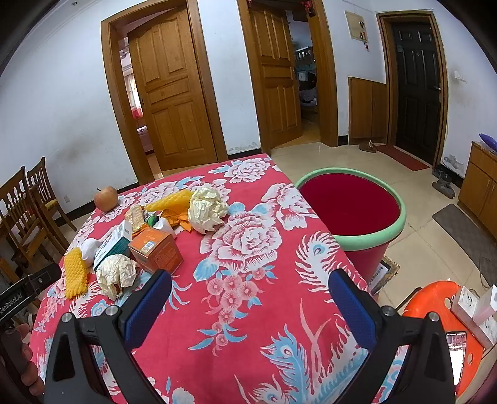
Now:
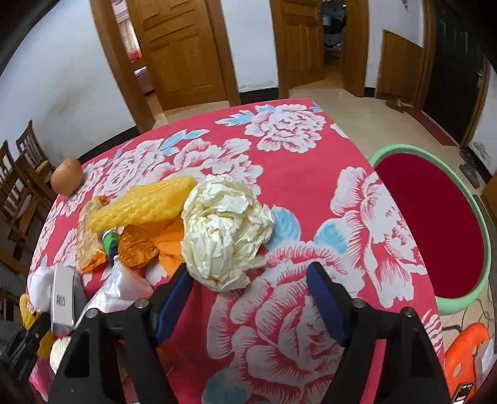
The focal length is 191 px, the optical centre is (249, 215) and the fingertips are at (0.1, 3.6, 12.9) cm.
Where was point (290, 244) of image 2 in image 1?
[239, 213]
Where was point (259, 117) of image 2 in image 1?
[232, 167]
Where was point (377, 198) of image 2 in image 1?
[288, 193]
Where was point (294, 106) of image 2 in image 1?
[254, 159]
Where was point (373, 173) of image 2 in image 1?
[290, 184]
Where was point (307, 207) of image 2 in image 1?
[250, 201]
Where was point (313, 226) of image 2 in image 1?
[251, 206]
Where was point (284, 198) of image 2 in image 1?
[239, 199]
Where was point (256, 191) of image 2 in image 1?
[227, 198]
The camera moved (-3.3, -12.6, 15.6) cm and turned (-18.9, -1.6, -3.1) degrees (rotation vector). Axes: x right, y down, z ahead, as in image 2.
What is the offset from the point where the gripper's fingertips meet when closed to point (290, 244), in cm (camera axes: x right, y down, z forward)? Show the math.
In image 1: (239, 213)
Lens distortion: small
Corrected for the turn = (239, 213) rotated by (18.9, 1.6, 3.1) degrees = (246, 147)
Disparity in y = 147 − 244 = -97 px
Pixels from centre = 147 − 215 = -68 px
Depth = (focal length × move down − pixels from centre × move ahead) / disparity = (191 × (-12.6) − (-68) × 15.6) / (-97) = (-2406.6 − (-1060.8)) / (-97) = -1345.8 / (-97) = 13.9 cm
Right of the camera = (x − centre x) × depth / focal length = (290 − 249) × 13.9 / 191 = 3.0 cm
Down from the camera = (y − centre y) × depth / focal length = (244 − 215) × 13.9 / 191 = 2.1 cm
Offset = (right, down, depth) − fingertips = (3.0, 2.1, 13.9) − (0.1, 3.6, 12.9) = (2.9, -1.5, 1.0) cm
Would the fingertips close on that exact spot? maybe
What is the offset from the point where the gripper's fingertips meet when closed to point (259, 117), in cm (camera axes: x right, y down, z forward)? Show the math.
In image 1: (232, 167)
Lens distortion: too large to triangulate
Depth ≈ 25.0 cm
Right of the camera ≈ 1.4 cm
Down from the camera ≈ -14.2 cm
Offset = (right, down, depth) − fingertips = (1.4, -14.2, 25.0) − (0.1, 3.6, 12.9) = (1.3, -17.8, 12.1) cm
Would the fingertips close on that exact spot? no
